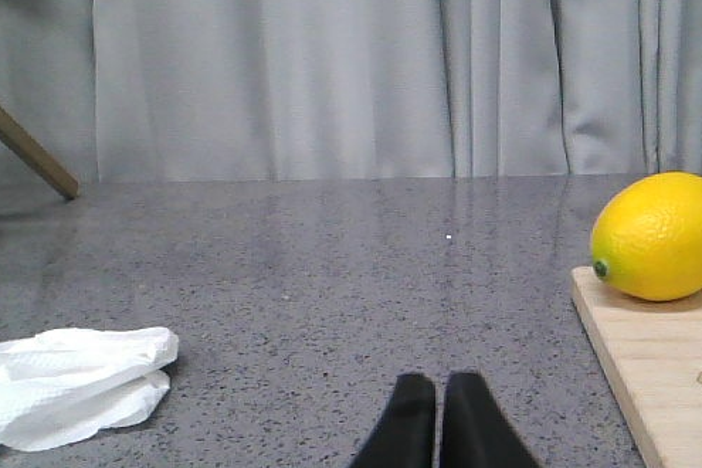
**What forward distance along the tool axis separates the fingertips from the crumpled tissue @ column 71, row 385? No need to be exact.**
17 cm

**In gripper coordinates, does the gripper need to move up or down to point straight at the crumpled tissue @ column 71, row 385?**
Down

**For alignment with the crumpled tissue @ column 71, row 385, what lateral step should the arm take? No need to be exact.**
Left 16 cm

